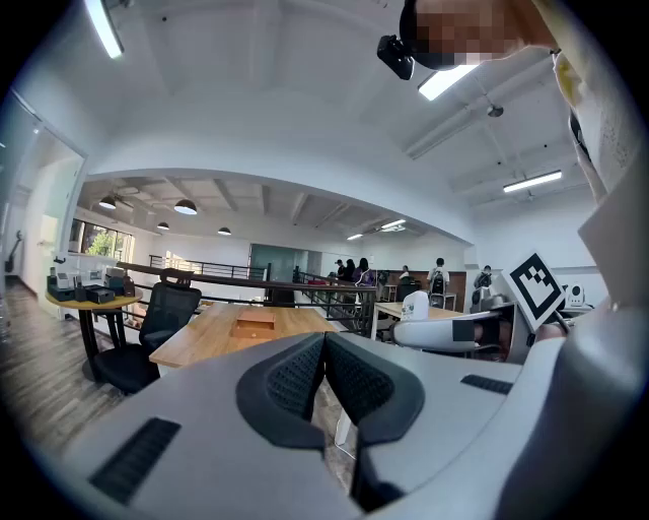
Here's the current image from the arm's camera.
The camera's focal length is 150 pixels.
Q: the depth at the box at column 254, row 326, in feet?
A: 3.7
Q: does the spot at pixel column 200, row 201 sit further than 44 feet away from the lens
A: No.
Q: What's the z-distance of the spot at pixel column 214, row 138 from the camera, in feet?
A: 5.6
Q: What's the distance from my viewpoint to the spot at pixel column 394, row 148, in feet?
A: 9.7
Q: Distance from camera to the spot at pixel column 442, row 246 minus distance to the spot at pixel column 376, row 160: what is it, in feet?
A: 8.7
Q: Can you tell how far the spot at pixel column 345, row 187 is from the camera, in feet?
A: 7.9
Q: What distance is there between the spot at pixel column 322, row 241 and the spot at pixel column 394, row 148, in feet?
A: 22.3
